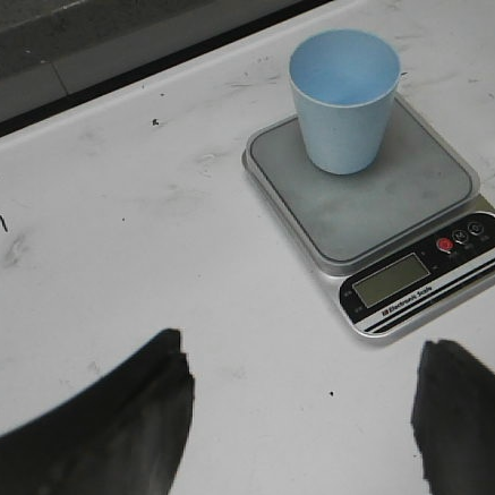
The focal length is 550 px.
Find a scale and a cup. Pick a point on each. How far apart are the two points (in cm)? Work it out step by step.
Scale: at (401, 237), depth ≈ 39.9 cm
Cup: at (343, 70), depth ≈ 40.3 cm
Difference across the image ≈ 12.7 cm
Depth difference = 40.3 − 39.9 = 0.4 cm
Distance = √(difference across the image² + depth difference²) = √(12.7² + 0.4²) = 12.7 cm
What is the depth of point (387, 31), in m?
0.573
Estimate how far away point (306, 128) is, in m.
0.391
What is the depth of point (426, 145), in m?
0.440
